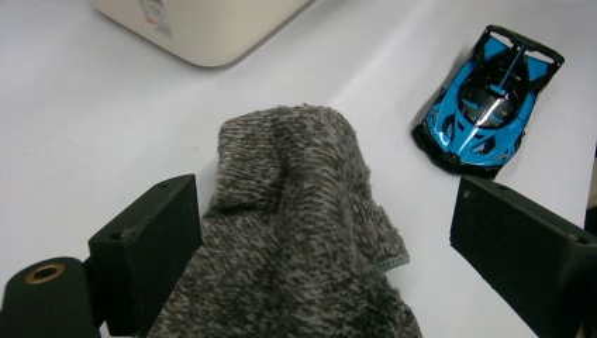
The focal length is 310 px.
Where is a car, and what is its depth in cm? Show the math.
Position in the image: (469, 131)
Edge pixels: (454, 79), (524, 127)
Apparent span = sqrt((524 - 454)^2 + (127 - 79)^2) = 85 px
Physical span ≈ 6.1 cm
Depth = focal length * physical span / apparent span = 310 * 6.1 / 85 = 22.2 cm
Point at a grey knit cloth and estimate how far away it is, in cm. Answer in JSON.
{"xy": [282, 278], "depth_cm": 11.1}
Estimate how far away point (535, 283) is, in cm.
7.0
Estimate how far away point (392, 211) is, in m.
0.207
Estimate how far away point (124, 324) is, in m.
0.064
